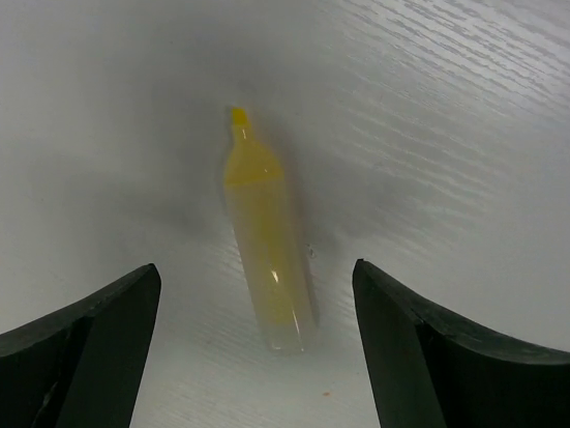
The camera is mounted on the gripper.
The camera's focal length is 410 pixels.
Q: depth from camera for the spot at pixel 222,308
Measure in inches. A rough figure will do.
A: 7 inches
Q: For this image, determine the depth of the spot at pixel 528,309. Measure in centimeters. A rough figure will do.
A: 17 centimeters
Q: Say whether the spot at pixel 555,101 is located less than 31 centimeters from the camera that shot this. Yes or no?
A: yes
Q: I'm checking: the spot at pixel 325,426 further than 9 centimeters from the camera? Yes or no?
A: yes
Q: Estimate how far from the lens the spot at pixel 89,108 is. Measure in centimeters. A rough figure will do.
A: 16 centimeters
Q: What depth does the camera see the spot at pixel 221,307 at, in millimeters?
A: 187 millimeters
